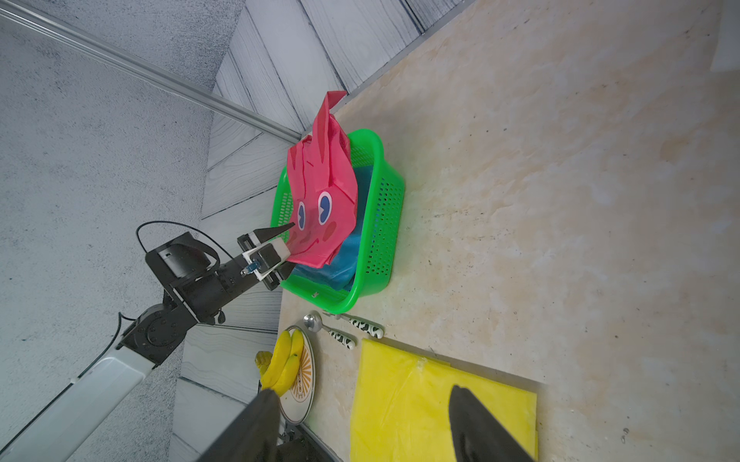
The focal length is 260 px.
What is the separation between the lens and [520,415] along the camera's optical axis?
9.97 inches

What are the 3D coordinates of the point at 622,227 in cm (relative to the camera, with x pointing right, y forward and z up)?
(23.0, 23.1, 1.3)

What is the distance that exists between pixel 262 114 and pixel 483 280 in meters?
0.738

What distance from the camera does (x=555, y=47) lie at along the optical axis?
29.3 centimetres

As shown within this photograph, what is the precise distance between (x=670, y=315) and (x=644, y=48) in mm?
222

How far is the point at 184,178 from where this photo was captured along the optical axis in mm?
670

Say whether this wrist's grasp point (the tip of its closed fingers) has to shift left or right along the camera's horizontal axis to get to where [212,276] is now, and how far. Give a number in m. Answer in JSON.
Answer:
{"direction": "left", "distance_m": 0.227}

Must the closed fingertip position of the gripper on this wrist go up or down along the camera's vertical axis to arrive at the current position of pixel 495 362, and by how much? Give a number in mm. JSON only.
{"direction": "down", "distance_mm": 76}

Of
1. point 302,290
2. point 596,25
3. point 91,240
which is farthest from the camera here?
point 91,240

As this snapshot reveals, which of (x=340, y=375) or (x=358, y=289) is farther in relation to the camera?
(x=340, y=375)

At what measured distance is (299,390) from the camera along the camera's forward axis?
0.577 metres

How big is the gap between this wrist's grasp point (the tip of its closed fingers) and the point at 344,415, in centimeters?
45.2

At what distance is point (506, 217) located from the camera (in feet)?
1.010

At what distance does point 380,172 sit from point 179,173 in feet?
1.924

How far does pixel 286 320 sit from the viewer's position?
68.6 centimetres

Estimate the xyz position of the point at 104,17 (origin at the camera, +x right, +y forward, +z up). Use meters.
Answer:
(-0.535, 0.533, 0.434)

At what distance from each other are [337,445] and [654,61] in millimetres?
637

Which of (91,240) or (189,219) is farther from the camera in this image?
(189,219)

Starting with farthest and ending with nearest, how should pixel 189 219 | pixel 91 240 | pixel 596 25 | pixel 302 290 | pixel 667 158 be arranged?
pixel 189 219
pixel 91 240
pixel 302 290
pixel 596 25
pixel 667 158

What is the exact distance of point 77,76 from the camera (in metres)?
0.550

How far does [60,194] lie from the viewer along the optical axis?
0.524 m

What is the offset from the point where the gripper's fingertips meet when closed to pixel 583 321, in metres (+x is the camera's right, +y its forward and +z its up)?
(0.204, 0.147, -0.017)

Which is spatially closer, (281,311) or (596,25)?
(596,25)

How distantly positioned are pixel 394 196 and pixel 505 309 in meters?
0.206

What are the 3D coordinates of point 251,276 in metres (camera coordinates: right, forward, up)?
(-0.181, 0.411, -0.049)

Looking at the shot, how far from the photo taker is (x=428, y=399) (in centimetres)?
33.0

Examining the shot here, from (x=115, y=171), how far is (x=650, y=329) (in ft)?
2.953
